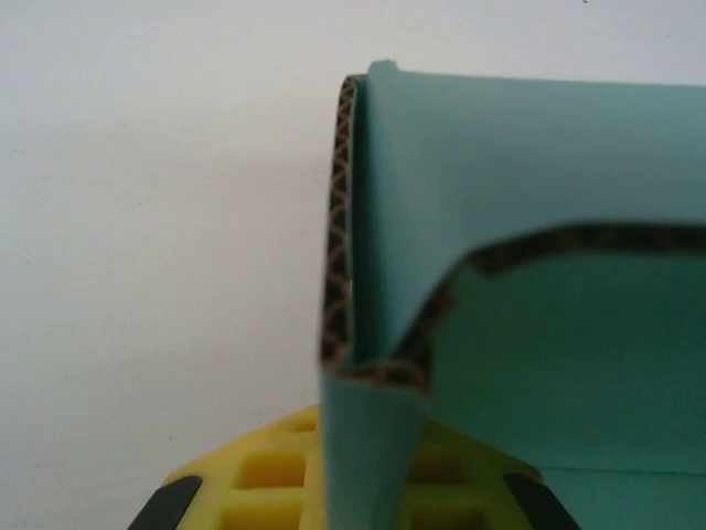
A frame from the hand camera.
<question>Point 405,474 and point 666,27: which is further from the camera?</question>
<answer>point 666,27</answer>
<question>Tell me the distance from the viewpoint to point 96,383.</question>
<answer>11.9 cm</answer>
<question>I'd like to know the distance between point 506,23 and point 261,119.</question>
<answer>14.5 cm</answer>
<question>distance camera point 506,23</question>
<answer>22.4 cm</answer>
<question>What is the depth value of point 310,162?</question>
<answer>16.5 cm</answer>
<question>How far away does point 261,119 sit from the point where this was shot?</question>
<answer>17.4 cm</answer>
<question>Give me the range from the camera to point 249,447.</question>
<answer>7.2 cm</answer>
